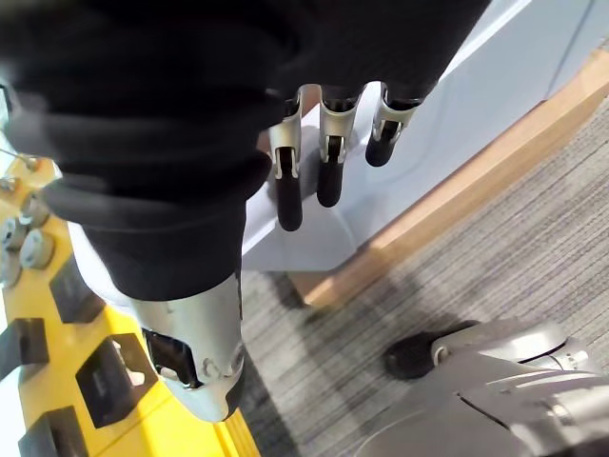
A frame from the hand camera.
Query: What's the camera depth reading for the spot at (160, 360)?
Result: about 7.7 cm
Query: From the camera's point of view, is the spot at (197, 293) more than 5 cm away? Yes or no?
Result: yes
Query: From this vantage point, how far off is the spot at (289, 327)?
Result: about 64.7 cm
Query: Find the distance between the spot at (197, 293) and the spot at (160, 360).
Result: about 2.5 cm
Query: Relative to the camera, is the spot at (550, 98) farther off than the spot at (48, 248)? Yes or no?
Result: no
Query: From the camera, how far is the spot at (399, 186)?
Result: about 31.6 cm
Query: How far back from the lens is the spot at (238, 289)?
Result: about 8.0 cm
